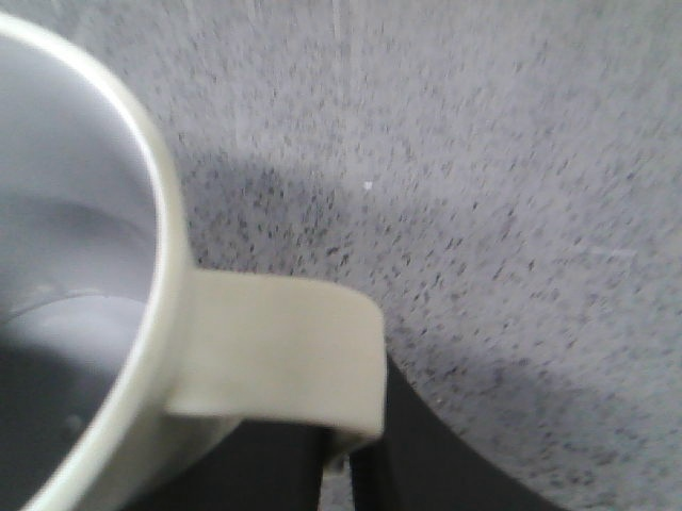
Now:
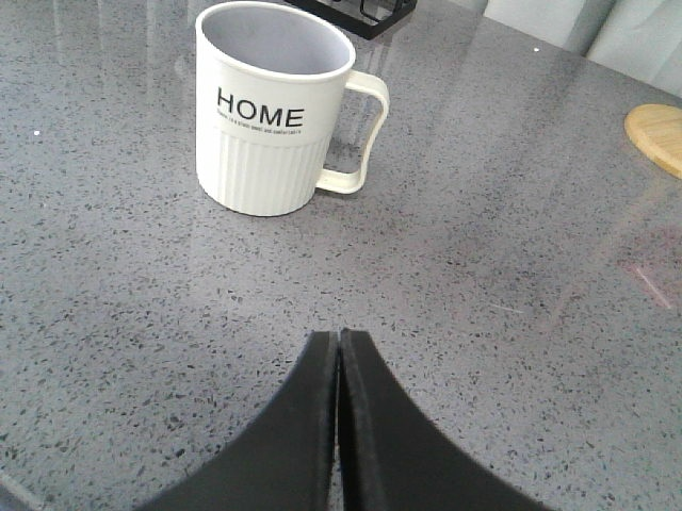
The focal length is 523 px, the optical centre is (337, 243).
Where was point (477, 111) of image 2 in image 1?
[515, 54]
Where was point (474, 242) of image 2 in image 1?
[585, 402]
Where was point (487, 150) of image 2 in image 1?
[553, 142]
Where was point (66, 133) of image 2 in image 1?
out of view
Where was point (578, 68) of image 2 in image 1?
out of view
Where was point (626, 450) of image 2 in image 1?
out of view
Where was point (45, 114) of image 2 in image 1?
out of view
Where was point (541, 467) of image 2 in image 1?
out of view
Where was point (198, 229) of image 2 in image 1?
out of view
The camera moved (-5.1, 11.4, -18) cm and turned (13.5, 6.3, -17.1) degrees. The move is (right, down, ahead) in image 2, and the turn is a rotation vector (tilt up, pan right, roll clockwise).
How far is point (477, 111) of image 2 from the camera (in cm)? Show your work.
In image 1: (515, 54)
Lens distortion: small
Without the rotation = (515, 54) rotated by (-13.5, -6.3, 17.1) degrees = (474, 234)
Shift in y = 234 − 111 = 123 px
Pixels from centre = 234 − 243 = -9 px
Depth = (focal length × move down − pixels from centre × move ahead) ÷ shift = (523 × 11.4 − (-9) × (-18)) ÷ 123 = (5962.2 − 162) ÷ 123 = 5800.2 ÷ 123 = 47.2 cm
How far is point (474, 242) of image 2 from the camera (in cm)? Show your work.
In image 1: (585, 402)
Lens distortion: small
Without the rotation = (585, 402) rotated by (-13.5, -6.3, 17.1) degrees = (464, 604)
Shift in y = 604 − 242 = 362 px
Pixels from centre = 604 − 243 = 361 px
Depth = (focal length × move down − pixels from centre × move ahead) ÷ shift = (523 × 11.4 − 361 × (-18)) ÷ 362 = (5962.2 − (-6498)) ÷ 362 = 12460.2 ÷ 362 = 34.4 cm
